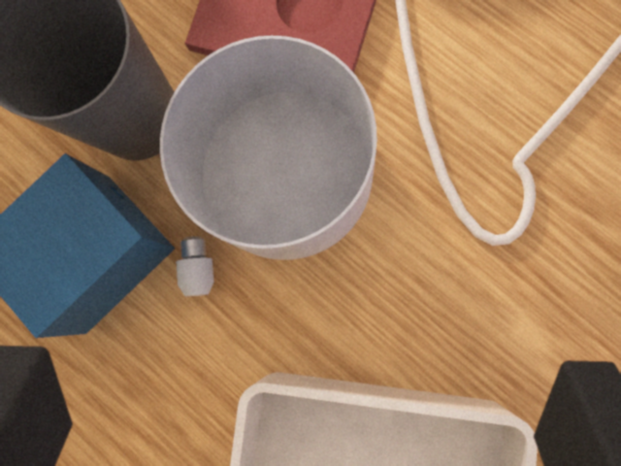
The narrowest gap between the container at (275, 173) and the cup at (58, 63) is 1.5 cm.
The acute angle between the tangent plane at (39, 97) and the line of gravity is 5 deg.
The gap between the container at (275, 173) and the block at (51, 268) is 2.9 cm.
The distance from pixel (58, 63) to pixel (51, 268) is 11.9 cm.
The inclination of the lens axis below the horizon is 81 deg.
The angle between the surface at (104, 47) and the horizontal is 85 deg.
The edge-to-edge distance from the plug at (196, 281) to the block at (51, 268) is 0.6 cm.
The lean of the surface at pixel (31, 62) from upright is 5 deg.
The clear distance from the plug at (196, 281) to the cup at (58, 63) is 5.9 cm.
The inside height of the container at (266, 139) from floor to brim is 7.1 cm.
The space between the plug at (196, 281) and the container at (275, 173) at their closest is 1.0 cm.
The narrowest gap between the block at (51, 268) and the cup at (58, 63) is 0.9 cm.
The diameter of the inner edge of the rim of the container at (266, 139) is 10.8 cm.
